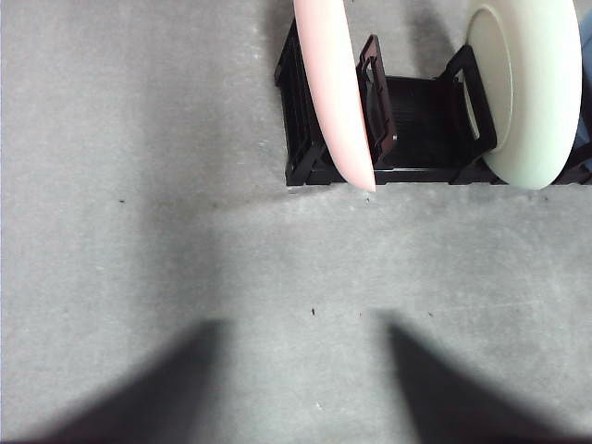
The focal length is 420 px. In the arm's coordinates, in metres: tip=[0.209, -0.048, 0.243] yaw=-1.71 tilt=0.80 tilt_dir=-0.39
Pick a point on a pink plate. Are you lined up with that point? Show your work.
Pink plate: pixel (333, 88)
Where the gripper would land if it went straight down: (231, 375)
Error right in the picture ~ 0.035 m
Error up in the picture ~ 0.148 m
Picture right, in the arm's axes = (cos(yaw), sin(yaw)) = (cos(-1.71), sin(-1.71)) = (-0.139, -0.990)
Picture up, in the arm's axes = (-sin(yaw), cos(yaw)) = (0.990, -0.139)
Move = error right * picture right + error up * picture up = 0.035 * (-0.139, -0.990) + 0.148 * (0.990, -0.139) = (0.142, -0.055) m
New position = tip + move = (0.209, -0.048) + (0.142, -0.055) = (0.351, -0.103) m
Distance to move = sqrt(0.142**2 + (-0.055)**2) = 0.152 m
Lined up (within 0.02 m)? 0.152 >= 0.02, so no
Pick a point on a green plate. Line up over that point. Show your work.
Green plate: pixel (527, 88)
Where the gripper would land if it went straight down: (231, 375)
Error right in the picture ~ 0.178 m
Error up in the picture ~ 0.180 m
Picture right, in the arm's axes = (cos(yaw), sin(yaw)) = (cos(-1.71), sin(-1.71)) = (-0.139, -0.990)
Picture up, in the arm's axes = (-sin(yaw), cos(yaw)) = (0.990, -0.139)
Move = error right * picture right + error up * picture up = 0.178 * (-0.139, -0.990) + 0.180 * (0.990, -0.139) = (0.153, -0.201) m
New position = tip + move = (0.209, -0.048) + (0.153, -0.201) = (0.362, -0.249) m
Distance to move = sqrt(0.153**2 + (-0.201)**2) = 0.253 m
Lined up before the move (within 0.02 m)? 0.253 >= 0.02, so no
